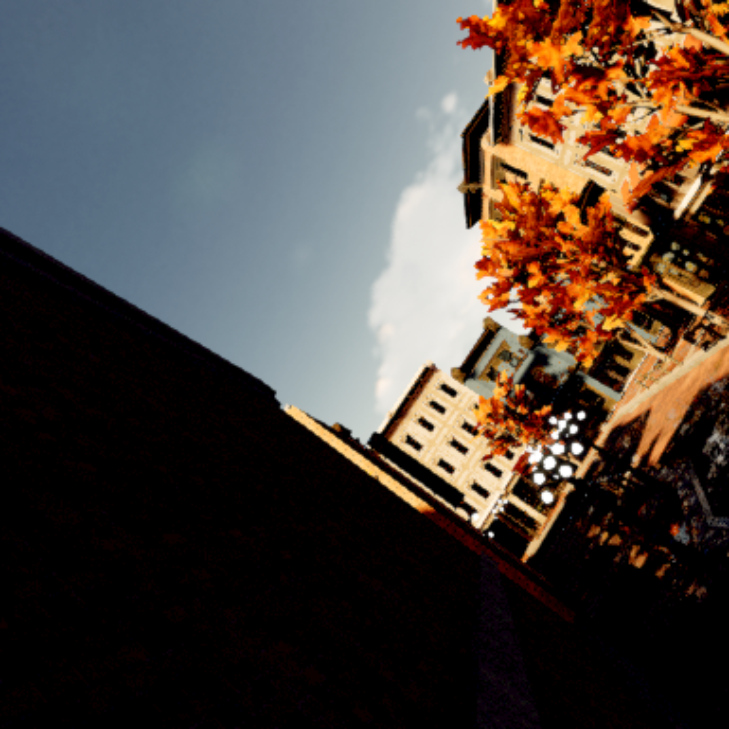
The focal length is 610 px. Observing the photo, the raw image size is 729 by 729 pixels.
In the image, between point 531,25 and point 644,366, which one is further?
point 644,366

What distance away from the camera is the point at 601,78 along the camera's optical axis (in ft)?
45.9

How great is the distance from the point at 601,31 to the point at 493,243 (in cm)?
1123

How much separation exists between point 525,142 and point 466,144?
3.37 m

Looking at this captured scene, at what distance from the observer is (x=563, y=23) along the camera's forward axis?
1374cm

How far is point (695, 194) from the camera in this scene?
25776 mm

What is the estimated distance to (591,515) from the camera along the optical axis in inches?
1097

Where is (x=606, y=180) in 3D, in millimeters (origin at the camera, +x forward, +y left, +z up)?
(29454, -12178, 9237)

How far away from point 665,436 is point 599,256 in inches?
284

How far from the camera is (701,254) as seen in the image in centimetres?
2962

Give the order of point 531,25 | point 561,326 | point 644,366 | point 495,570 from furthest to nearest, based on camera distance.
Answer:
point 644,366, point 561,326, point 531,25, point 495,570

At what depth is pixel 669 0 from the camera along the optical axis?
1832 cm

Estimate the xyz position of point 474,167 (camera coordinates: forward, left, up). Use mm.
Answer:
(35063, -6673, 11830)

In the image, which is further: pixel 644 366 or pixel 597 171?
pixel 644 366

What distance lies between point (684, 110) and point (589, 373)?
35.1m

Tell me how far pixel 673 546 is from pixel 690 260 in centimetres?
2315

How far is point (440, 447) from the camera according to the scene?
47.6 metres

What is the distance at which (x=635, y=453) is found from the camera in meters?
27.4

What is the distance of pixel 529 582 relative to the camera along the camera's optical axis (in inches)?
810

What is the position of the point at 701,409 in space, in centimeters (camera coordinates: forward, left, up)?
(2037, -1118, -139)

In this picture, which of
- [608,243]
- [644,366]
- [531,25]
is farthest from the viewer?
[644,366]

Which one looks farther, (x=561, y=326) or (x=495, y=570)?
(x=561, y=326)

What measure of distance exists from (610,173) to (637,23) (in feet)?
55.3
